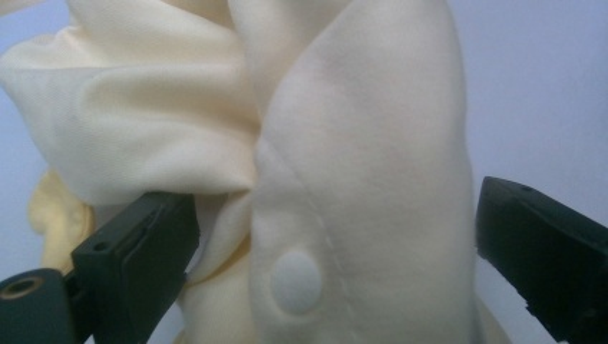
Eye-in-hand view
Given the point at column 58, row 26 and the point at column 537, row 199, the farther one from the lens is the point at column 58, row 26.
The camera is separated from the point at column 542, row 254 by 0.07 m.
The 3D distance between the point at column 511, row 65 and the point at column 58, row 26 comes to 0.28 m.
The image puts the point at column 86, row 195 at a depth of 0.07 m.
